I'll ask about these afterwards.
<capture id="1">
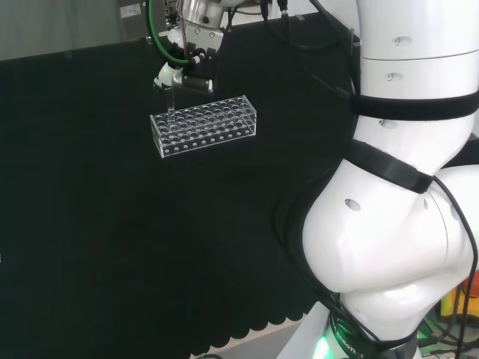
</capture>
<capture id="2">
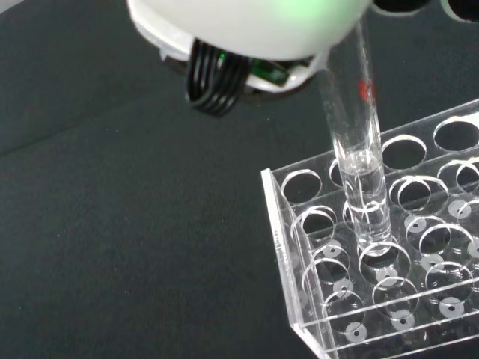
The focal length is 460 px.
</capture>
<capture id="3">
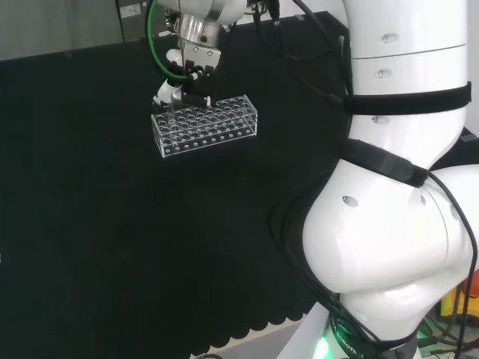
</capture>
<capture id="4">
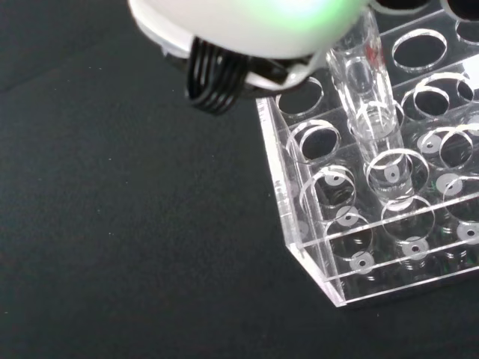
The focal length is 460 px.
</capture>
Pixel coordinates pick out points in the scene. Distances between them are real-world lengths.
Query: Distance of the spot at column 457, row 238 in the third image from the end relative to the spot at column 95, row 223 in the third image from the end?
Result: Estimated: 25.3 cm.
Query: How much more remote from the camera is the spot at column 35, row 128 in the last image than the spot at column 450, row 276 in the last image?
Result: I'd say 17.7 cm.
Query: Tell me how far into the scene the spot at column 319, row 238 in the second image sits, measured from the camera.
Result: 27.2 cm from the camera.
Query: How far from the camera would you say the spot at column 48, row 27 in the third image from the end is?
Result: Roughly 58.7 cm.
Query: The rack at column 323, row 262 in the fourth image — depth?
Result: Somewhere near 18.6 cm.
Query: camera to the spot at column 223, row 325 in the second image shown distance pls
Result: Looks like 26.8 cm.
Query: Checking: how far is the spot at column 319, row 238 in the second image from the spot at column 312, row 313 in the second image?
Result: About 7.4 cm.
